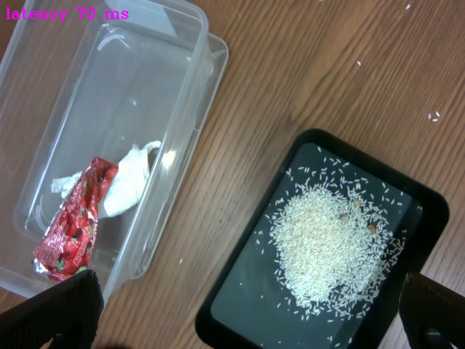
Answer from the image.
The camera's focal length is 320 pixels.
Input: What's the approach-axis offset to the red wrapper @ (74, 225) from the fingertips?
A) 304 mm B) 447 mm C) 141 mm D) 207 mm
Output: D)
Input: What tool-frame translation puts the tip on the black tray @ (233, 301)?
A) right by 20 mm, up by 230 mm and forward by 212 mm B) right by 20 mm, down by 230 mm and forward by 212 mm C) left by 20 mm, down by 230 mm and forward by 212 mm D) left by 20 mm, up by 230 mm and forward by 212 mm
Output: C)
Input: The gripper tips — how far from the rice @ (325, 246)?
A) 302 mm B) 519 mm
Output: A)
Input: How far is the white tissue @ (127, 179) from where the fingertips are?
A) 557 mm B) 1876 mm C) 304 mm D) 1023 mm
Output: C)
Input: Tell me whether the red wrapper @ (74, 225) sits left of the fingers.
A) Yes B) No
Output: A)
